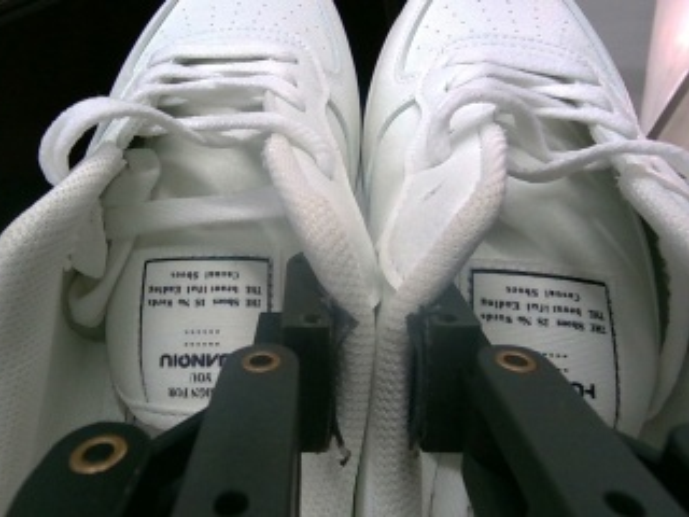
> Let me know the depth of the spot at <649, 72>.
1.392 m or so.
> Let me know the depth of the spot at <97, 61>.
1.077 m or so.
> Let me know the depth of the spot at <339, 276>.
0.094 m or so.
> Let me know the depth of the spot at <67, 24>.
1.010 m or so.
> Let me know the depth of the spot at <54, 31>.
1.001 m or so.
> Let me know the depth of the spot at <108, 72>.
1.102 m or so.
